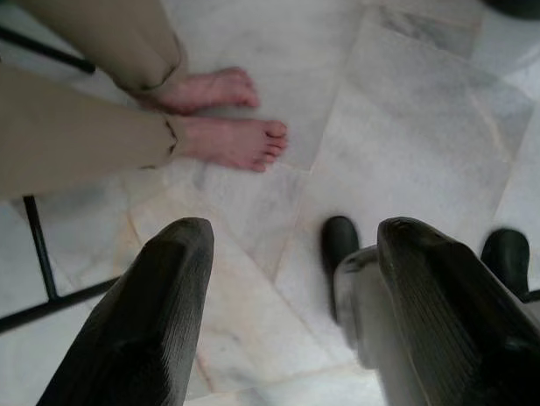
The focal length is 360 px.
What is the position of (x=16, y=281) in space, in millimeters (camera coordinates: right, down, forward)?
(-562, 173, 775)

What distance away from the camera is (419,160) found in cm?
62.4

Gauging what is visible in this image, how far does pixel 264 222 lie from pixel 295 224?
0.187ft

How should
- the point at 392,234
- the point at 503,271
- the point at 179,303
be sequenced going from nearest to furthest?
the point at 179,303, the point at 392,234, the point at 503,271

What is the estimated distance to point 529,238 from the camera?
1.976 ft

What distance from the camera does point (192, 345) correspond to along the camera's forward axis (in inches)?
3.29

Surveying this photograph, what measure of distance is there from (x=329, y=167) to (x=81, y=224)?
51.5cm

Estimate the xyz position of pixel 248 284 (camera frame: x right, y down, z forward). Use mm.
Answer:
(-40, 153, 666)

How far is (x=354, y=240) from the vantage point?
61.9cm

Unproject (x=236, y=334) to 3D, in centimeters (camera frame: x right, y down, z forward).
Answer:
(-6.4, 25.0, 67.0)

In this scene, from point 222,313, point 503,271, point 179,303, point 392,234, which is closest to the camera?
point 179,303

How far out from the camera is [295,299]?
0.65 metres

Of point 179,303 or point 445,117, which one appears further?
point 445,117

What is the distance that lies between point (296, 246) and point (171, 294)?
59.6 centimetres

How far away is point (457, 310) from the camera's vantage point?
0.06 metres

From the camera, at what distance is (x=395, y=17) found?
2.058ft

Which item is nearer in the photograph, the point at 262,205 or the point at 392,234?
the point at 392,234

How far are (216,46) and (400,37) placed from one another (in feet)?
1.10

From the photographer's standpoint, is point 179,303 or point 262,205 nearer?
point 179,303

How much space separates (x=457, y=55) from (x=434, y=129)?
0.439 ft

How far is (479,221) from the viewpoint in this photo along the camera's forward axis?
0.61 meters

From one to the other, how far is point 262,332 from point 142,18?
0.54m

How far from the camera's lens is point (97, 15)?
336mm
